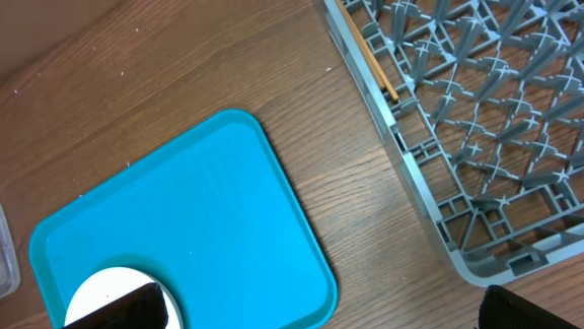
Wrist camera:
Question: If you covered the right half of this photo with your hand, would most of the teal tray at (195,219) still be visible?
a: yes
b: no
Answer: a

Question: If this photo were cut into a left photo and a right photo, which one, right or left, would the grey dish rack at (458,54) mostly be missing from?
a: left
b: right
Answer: a

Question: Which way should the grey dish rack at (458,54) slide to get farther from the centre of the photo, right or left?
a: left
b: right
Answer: b

